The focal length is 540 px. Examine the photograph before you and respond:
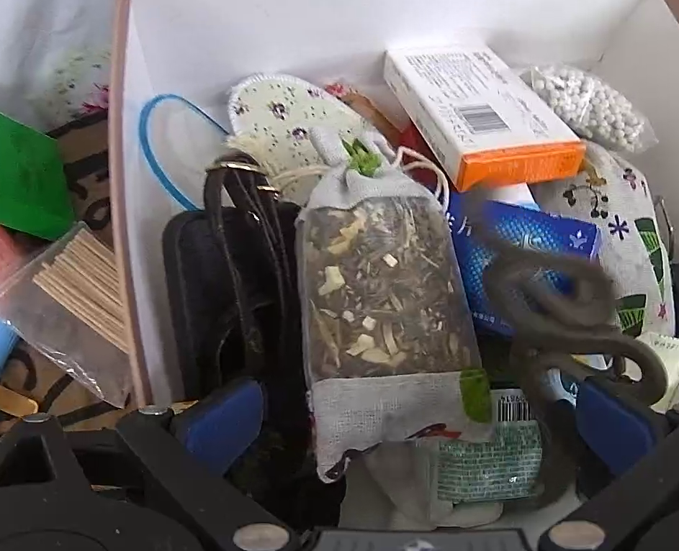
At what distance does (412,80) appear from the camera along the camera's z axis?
262mm

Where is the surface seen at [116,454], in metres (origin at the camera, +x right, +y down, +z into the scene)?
(-0.040, 0.031, 0.085)

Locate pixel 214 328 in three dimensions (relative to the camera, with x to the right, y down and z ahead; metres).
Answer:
(-0.044, 0.019, 0.185)

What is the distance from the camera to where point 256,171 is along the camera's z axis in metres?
0.19

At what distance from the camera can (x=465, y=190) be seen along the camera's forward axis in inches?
8.95

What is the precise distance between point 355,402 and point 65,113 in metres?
0.25

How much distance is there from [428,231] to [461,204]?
0.04 m

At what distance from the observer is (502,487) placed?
0.20 m

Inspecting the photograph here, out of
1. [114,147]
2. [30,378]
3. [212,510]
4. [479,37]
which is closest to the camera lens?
[212,510]

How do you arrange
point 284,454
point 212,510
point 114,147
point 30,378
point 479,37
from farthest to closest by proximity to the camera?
point 479,37
point 30,378
point 284,454
point 114,147
point 212,510

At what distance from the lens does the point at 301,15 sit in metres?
0.24

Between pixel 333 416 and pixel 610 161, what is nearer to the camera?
pixel 333 416

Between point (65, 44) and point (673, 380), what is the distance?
1.178ft

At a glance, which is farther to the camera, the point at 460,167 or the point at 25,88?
the point at 25,88

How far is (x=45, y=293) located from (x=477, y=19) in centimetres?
27.0

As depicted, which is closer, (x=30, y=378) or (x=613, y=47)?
(x=30, y=378)

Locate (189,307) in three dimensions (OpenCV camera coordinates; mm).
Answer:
(-52, 11, 179)

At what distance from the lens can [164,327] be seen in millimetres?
173

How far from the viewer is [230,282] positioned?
18.6 centimetres

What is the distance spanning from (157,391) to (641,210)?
235 millimetres

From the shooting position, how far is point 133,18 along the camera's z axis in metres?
0.20

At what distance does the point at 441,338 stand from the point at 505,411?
0.04 metres

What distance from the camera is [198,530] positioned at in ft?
0.22
